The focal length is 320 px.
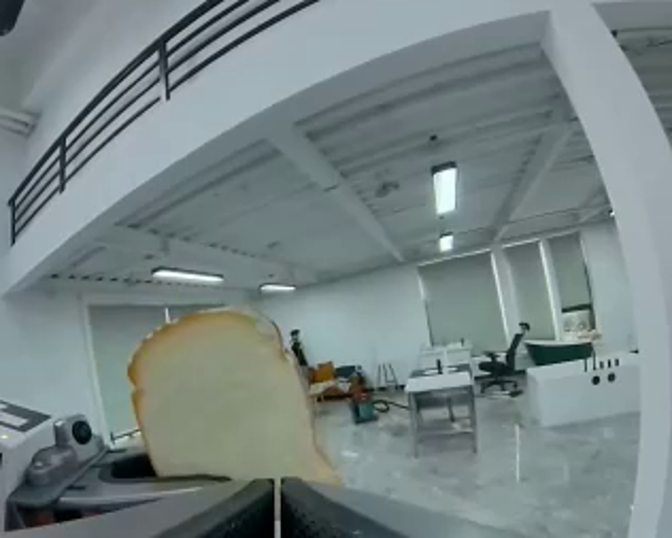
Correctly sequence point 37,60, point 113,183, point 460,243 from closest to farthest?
point 113,183, point 37,60, point 460,243

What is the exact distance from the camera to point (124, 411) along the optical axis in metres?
3.758

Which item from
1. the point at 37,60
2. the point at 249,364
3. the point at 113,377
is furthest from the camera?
the point at 113,377

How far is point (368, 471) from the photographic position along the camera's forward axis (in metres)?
2.969

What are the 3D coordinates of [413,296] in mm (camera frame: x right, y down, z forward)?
(1462, 499, 6071)

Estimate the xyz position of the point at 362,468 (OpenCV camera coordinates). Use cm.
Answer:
(34.5, 209.2, 303.1)

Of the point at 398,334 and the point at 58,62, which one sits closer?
the point at 58,62

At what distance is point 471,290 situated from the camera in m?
6.075

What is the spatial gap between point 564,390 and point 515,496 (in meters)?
1.716

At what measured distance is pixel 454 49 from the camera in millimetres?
1319

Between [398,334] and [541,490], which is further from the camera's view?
[398,334]

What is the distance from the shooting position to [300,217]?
3504 millimetres

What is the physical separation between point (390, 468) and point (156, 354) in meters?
3.495

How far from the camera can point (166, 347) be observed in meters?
0.158

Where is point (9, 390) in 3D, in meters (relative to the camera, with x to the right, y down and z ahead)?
(-3.631, 1.252, 2.312)

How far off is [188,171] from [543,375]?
168.34 inches

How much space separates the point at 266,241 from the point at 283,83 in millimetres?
2726

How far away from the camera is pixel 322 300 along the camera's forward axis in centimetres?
651.3

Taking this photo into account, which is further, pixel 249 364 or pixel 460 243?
pixel 460 243

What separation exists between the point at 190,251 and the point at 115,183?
5.509 feet

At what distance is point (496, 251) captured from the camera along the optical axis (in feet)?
19.801

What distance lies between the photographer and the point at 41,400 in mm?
2643

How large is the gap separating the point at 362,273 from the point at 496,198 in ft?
9.464
